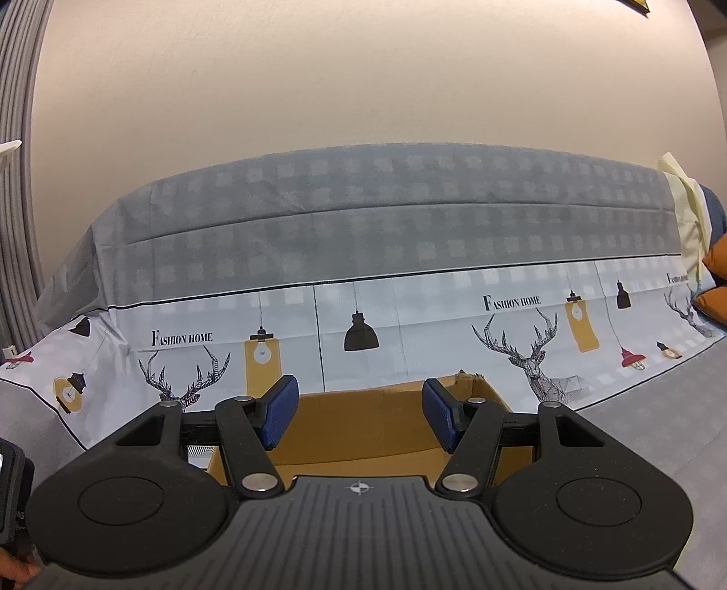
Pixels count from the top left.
delta depth the surface at [596, 95] vs the surface at [255, 363]? Use metres. Answer: 0.148 metres
Of the surface at [424, 46] and the surface at [146, 242], which sits deeper in the scene? Answer: The surface at [424, 46]
Could you work out the distance between the surface at [394, 106] and the surface at [146, 242]? Use metres. Answer: 0.607 metres
Estimate depth: the surface at [246, 99]. Use metres. Answer: 0.650 metres
Find the real distance, not the image one, between the surface at [246, 99] and the surface at [112, 165]. Use metres. Answer: 0.397 metres
I want to know how far the surface at [394, 106] is from the camera. Use metres. Answer: 0.681 metres
If I drew a straight line from the surface at [596, 95] to the surface at [424, 46], how long would it be? Use metres. Answer: 0.546 metres
Could you check if the surface at [112, 165] is closer to the camera than 0.26 metres? Answer: Nope
